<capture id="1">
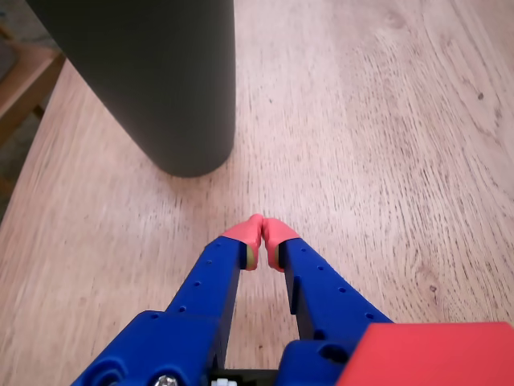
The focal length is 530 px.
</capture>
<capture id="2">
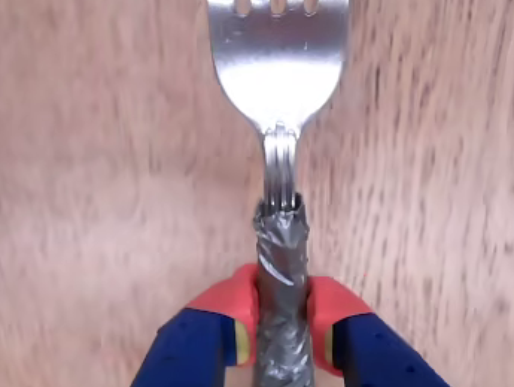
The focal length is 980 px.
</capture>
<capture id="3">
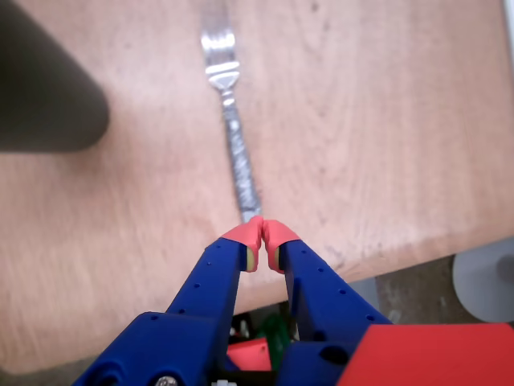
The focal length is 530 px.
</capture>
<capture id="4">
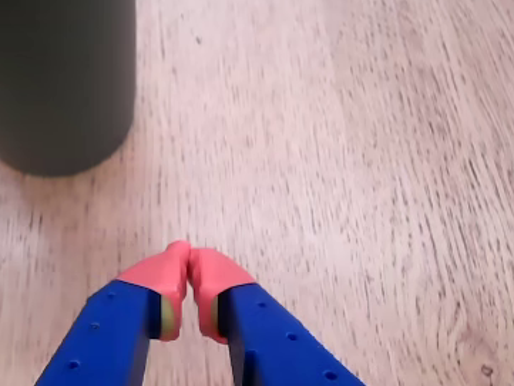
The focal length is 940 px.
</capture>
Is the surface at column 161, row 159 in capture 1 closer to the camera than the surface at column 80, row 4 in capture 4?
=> no
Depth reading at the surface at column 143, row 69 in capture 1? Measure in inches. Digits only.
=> 7.6
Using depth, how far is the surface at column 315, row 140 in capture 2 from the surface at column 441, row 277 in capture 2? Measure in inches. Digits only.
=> 2.0
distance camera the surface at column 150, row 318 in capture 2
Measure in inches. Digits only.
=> 10.0
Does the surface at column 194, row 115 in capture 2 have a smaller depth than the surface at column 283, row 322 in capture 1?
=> yes
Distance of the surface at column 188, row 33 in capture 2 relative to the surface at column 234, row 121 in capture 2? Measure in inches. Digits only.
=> 0.9
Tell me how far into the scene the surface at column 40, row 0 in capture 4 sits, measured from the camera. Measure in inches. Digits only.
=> 8.1
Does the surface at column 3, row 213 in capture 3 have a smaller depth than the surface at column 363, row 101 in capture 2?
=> no
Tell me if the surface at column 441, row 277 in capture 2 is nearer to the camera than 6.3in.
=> no
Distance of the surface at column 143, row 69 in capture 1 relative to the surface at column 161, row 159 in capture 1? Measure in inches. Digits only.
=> 3.8
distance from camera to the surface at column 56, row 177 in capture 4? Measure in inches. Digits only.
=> 12.4
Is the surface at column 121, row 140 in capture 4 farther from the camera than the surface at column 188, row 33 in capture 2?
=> yes
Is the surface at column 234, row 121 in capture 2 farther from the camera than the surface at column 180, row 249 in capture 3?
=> no
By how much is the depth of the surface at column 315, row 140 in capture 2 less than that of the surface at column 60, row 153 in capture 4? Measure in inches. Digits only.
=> 2.6
